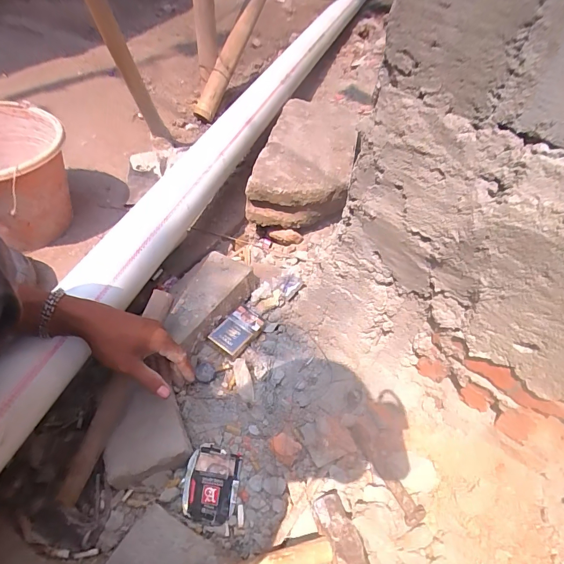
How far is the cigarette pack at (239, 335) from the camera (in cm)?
67.2
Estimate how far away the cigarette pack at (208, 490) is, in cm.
52.5
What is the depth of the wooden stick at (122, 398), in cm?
53.2
